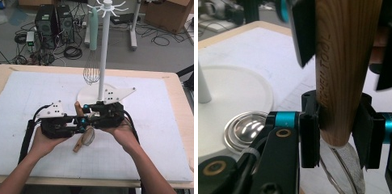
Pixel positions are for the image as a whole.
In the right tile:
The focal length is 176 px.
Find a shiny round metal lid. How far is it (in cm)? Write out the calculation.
Position in the image: (245, 131)
Opposite edges: (228, 146), (257, 111)
Span in the image = √((257 − 228)² + (146 − 111)²) = 45 px
True span ≈ 6.2 cm
Distance from the camera = focal length × true span ÷ span in the image = 176 × 6.2 ÷ 45 = 24.2 cm
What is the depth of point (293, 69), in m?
0.394
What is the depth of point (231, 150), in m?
0.216
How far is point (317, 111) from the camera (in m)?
0.091
